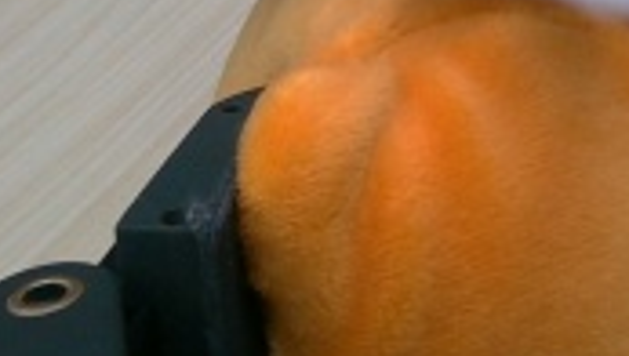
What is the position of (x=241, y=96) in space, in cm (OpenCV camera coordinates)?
(-0.8, -0.9, 9.2)

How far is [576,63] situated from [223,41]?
246mm

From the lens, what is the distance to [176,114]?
28.9cm

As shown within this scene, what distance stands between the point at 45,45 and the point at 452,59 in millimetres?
302

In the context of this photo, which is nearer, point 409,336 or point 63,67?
point 409,336

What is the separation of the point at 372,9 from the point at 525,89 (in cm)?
1.8

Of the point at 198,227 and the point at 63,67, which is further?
the point at 63,67

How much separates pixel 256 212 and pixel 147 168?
204mm

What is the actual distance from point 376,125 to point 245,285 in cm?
2.0

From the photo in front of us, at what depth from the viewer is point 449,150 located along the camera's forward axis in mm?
72

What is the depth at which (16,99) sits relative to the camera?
32.6cm

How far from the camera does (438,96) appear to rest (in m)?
0.073

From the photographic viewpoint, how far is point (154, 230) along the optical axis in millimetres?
71

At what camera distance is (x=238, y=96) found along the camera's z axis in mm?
93

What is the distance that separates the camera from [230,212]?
0.076 metres

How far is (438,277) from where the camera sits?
0.072 m

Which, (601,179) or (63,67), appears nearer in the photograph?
(601,179)

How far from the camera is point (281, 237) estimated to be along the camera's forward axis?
0.076m

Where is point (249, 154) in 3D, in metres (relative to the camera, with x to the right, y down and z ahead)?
(-0.006, -0.002, 0.078)

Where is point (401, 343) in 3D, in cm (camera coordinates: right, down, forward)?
(0.8, 1.5, 7.3)

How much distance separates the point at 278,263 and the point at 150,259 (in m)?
0.011
